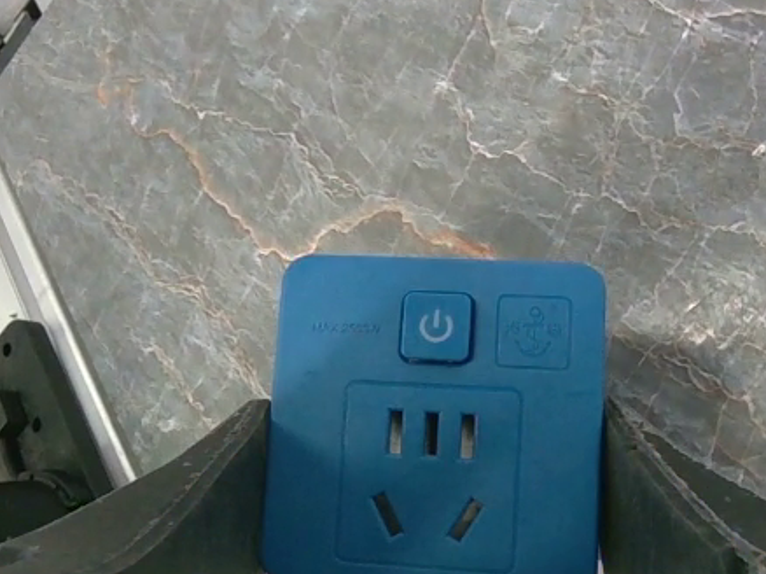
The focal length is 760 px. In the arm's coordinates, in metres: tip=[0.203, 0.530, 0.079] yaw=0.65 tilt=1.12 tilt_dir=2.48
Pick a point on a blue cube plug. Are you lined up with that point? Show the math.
Blue cube plug: at (434, 433)
Going straight down, the gripper lands at: (435, 414)
Error right in the picture ≈ 0.008 m
Error up in the picture ≈ -0.003 m
Picture right, in the arm's axes = (cos(yaw), sin(yaw)) = (cos(0.65), sin(0.65)) = (0.796, 0.605)
Picture up, in the arm's axes = (-sin(yaw), cos(yaw)) = (-0.605, 0.796)
Move = error right × picture right + error up × picture up = 0.008 × (0.796, 0.605) + (-0.003) × (-0.605, 0.796) = (0.008, 0.002) m
Target = tip + move = (0.203, 0.530) + (0.008, 0.002) = (0.211, 0.532) m
Distance to move = √(0.008² + 0.002²) = 0.008 m
Lined up (within 0.02 m)? 0.008 < 0.02, so yes
